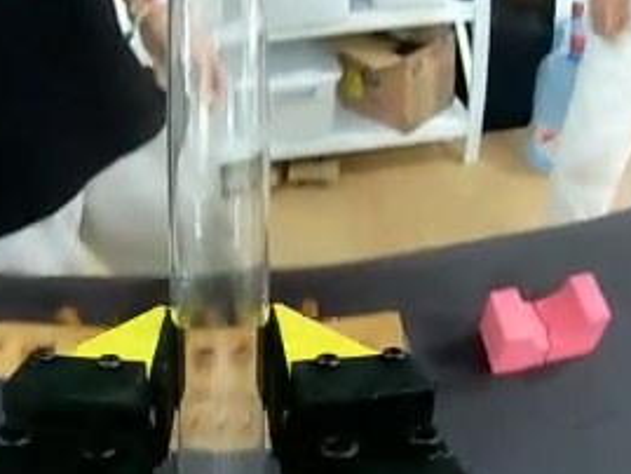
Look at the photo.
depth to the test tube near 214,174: 0.098 m
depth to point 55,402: 0.070 m
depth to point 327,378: 0.084 m
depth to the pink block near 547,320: 0.319 m
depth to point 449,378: 0.318 m
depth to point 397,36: 1.565 m
